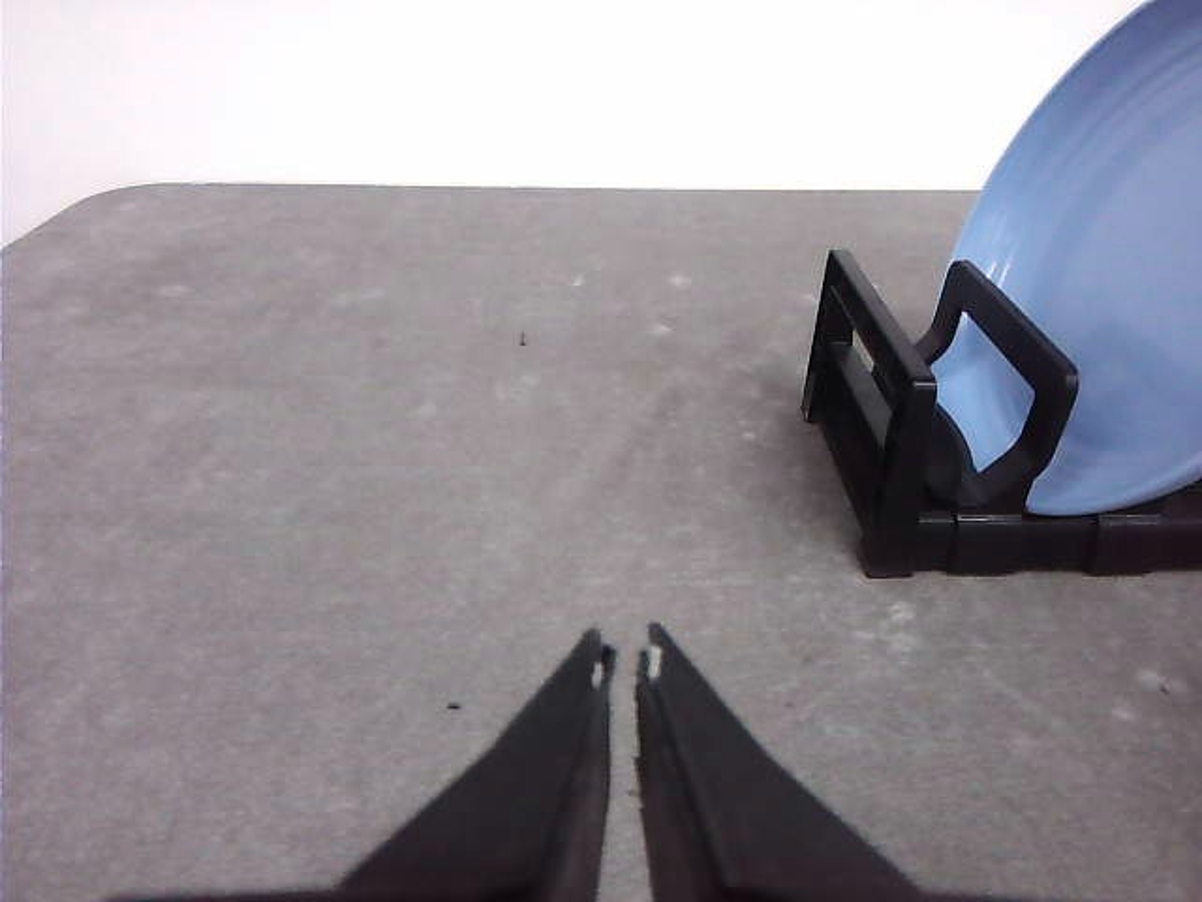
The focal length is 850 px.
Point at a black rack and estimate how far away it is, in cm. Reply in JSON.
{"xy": [932, 512], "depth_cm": 30.8}
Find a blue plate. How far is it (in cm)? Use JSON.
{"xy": [1082, 226], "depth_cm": 37.0}
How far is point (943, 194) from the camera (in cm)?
70.2
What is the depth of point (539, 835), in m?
0.075
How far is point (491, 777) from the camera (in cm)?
8.4
